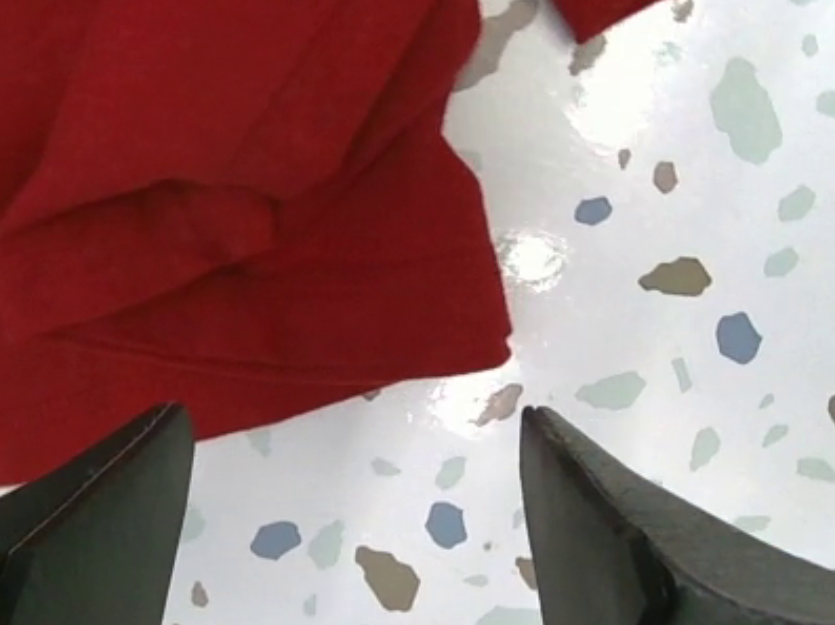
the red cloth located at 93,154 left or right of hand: left
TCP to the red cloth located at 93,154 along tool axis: 5.3 centimeters
